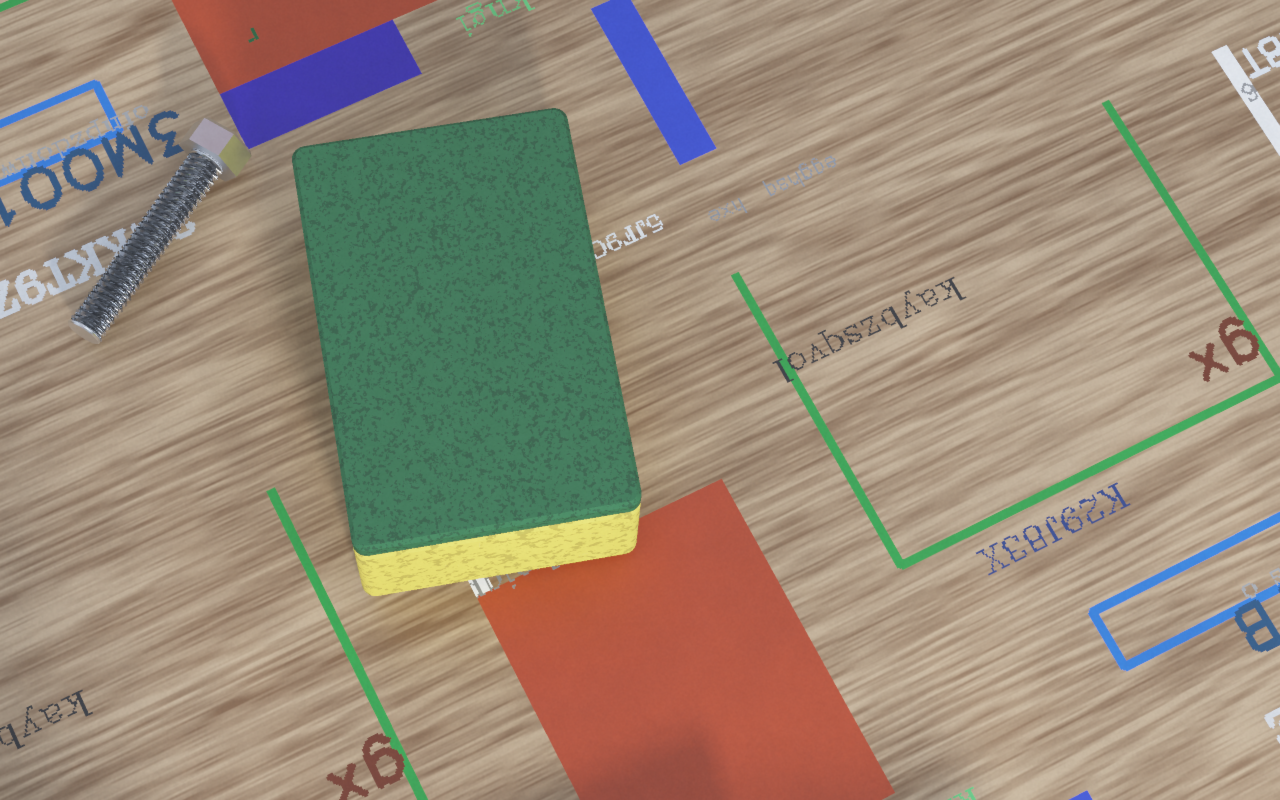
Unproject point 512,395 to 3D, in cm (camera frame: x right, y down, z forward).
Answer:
(-3.0, -0.1, 61.9)

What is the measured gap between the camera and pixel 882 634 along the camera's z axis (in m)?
0.643

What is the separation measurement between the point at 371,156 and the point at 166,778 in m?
0.159

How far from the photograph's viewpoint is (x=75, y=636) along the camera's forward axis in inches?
25.03

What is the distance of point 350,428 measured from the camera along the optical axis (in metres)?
0.614

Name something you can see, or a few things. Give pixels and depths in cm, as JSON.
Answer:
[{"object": "bolt", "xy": [161, 224], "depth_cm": 66.3}]

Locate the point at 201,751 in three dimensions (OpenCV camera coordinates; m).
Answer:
(-0.106, 0.085, 0.627)

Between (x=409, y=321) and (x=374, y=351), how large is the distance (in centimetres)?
1.1

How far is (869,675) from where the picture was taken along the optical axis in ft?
2.097

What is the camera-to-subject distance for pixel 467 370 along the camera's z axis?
0.620m

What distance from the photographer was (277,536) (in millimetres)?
646

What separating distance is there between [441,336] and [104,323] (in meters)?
0.092

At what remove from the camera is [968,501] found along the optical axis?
25.82 inches

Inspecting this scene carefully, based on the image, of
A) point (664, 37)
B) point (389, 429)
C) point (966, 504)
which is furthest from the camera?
point (664, 37)

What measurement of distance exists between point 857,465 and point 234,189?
178 millimetres

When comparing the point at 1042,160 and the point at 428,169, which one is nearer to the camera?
the point at 428,169

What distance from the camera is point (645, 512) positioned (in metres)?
0.652
